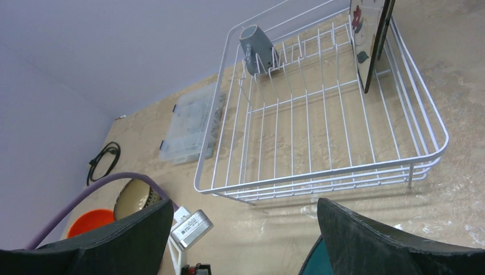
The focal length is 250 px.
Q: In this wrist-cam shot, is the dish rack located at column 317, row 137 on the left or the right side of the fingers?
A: right
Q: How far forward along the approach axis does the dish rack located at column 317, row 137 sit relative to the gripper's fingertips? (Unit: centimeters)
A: around 24.0 cm
